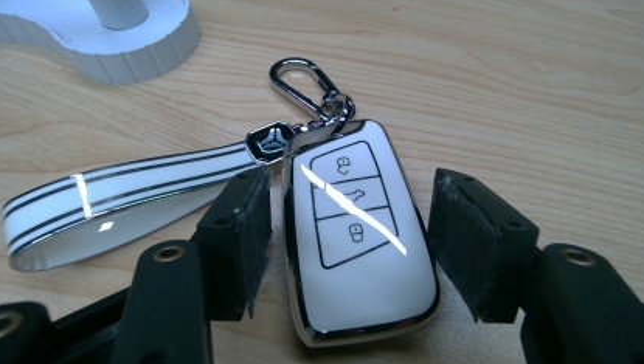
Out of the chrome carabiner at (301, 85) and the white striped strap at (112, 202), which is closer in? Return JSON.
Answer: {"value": "white striped strap"}
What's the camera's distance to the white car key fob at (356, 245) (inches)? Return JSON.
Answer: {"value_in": 3.6}
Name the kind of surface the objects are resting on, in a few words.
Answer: A light wood-grain surface
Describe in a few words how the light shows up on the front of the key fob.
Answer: A bright, slanted white glare
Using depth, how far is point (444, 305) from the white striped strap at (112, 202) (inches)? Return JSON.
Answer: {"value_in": 4.0}
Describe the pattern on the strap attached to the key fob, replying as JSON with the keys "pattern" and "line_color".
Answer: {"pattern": "lengthwise stripes", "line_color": "black"}
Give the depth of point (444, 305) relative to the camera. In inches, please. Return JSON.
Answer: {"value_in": 4.0}
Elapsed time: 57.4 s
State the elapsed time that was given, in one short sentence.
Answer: The elapsed time is 57.4 s.
